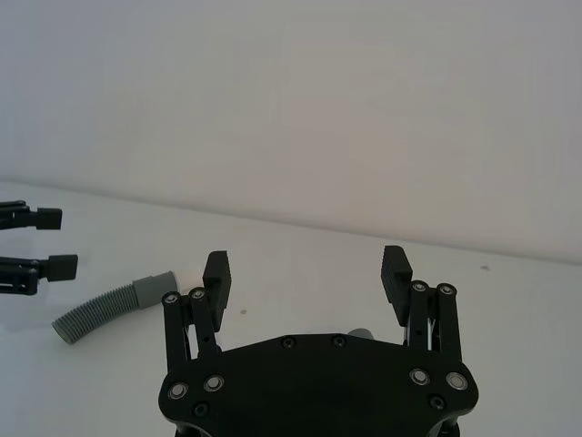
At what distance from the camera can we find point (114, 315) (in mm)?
317

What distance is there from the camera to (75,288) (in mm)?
366

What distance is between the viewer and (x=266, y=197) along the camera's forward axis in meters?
0.463

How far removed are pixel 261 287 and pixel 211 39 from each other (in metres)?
0.263

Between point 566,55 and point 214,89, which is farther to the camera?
point 214,89

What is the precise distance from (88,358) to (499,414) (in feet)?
1.053

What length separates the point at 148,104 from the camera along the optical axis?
42.6cm

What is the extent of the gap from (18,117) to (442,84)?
1.733 feet

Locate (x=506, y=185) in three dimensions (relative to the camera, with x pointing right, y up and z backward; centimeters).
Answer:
(22.6, 3.5, -37.5)

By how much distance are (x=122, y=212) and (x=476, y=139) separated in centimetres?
44.3

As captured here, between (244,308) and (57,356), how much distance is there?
161mm

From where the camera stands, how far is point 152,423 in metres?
0.255

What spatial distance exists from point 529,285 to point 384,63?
0.931 feet

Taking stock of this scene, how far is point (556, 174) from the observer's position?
14.03 inches

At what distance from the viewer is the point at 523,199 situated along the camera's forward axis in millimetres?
380

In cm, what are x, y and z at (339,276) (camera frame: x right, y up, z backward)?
(5.3, -6.5, -40.3)

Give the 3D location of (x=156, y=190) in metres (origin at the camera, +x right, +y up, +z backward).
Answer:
(-0.190, 0.039, -0.498)

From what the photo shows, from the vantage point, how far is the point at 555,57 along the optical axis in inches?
11.82

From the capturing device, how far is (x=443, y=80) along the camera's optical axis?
0.332 metres

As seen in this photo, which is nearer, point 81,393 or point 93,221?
point 81,393
